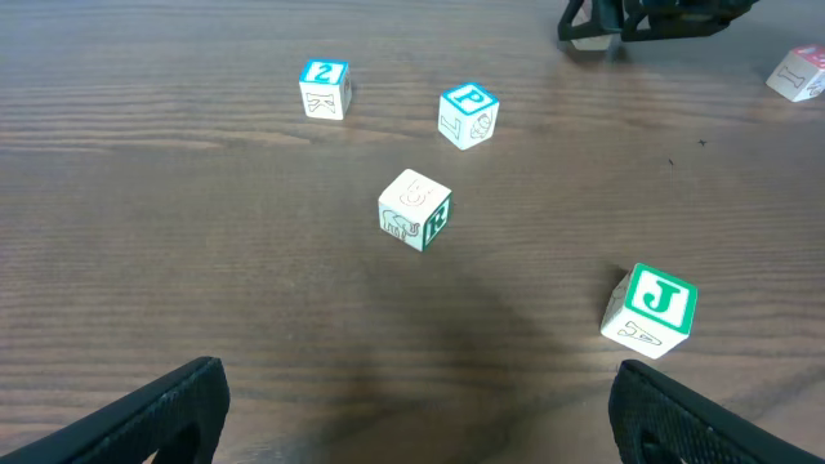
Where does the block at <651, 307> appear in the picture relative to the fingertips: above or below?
In the picture, the block at <651, 307> is above the fingertips.
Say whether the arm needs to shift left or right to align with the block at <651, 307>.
I'm going with right.
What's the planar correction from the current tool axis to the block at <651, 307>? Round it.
Move the gripper 0.11 meters to the right and 0.04 meters down.
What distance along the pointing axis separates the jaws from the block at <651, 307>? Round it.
It's 0.09 meters.
